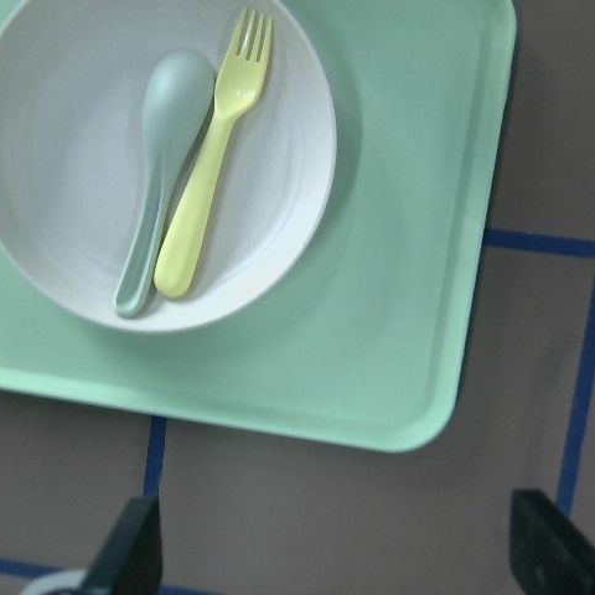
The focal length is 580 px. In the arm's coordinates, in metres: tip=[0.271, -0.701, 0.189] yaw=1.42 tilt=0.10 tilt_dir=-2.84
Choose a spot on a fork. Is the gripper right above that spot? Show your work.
Fork: pixel (243, 68)
Going straight down, the gripper lands at: (326, 393)
Error right in the image ≈ -0.040 m
Error up in the image ≈ 0.182 m
Image right, in the arm's axes = (cos(yaw), sin(yaw)) = (cos(1.42), sin(1.42)) = (0.150, 0.989)
Image up, in the arm's axes = (-sin(yaw), cos(yaw)) = (-0.989, 0.150)
Move = error right × image right + error up × image up = -0.040 × (0.150, 0.989) + 0.182 × (-0.989, 0.150) = (-0.186, -0.012) m
New position = tip + move = (0.271, -0.701) + (-0.186, -0.012) = (0.085, -0.713) m
Distance to move = √((-0.186)² + (-0.012)²) = 0.186 m
Lined up (within 0.02 m)? 0.186 ≥ 0.02, so no
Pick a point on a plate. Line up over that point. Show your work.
Plate: pixel (56, 160)
Going straight down, the gripper lands at: (326, 393)
Error right in the image ≈ -0.149 m
Error up in the image ≈ 0.138 m
Image right, in the arm's axes = (cos(yaw), sin(yaw)) = (cos(1.42), sin(1.42)) = (0.150, 0.989)
Image up, in the arm's axes = (-sin(yaw), cos(yaw)) = (-0.989, 0.150)
Move = error right × image right + error up × image up = -0.149 × (0.150, 0.989) + 0.138 × (-0.989, 0.150) = (-0.159, -0.127) m
New position = tip + move = (0.271, -0.701) + (-0.159, -0.127) = (0.112, -0.828) m
Distance to move = √((-0.159)² + (-0.127)²) = 0.203 m
Lined up to begin with (within 0.02 m)? 0.203 ≥ 0.02, so no
